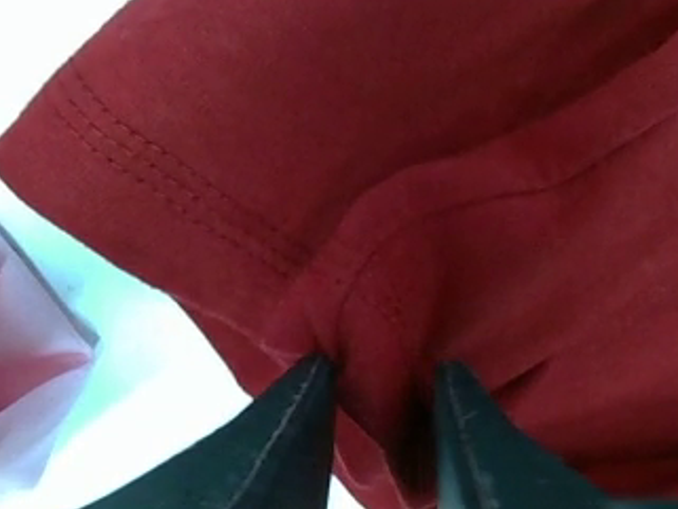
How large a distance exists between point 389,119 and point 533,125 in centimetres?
2.6

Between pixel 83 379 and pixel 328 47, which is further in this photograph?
pixel 83 379

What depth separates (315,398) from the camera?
5.15 inches

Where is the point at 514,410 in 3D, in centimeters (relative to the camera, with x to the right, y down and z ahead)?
(3.8, 3.4, 17.5)

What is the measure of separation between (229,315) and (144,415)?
53 millimetres

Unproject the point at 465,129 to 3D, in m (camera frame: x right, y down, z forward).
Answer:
(0.023, -0.022, 0.148)

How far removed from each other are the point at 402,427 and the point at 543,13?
78 mm

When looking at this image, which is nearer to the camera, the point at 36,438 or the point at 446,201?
the point at 446,201

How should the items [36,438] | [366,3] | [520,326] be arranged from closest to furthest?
[366,3] < [520,326] < [36,438]

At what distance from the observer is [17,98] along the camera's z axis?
164 mm

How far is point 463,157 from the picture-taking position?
14.8 cm

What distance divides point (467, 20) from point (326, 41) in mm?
23

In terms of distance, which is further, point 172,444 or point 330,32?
point 172,444

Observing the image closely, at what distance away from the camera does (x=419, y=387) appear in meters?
0.154

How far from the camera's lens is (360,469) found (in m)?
0.161

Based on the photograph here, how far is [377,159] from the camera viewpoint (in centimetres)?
14.8

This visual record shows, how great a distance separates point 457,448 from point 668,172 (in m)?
0.075

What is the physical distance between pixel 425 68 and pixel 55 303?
0.313 feet

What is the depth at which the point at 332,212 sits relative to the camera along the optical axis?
0.151m

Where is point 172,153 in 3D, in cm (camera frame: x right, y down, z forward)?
(-2.8, -1.7, 14.4)

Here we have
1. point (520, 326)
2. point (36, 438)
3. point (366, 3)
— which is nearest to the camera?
point (366, 3)

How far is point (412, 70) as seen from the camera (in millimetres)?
141

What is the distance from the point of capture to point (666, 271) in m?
0.157
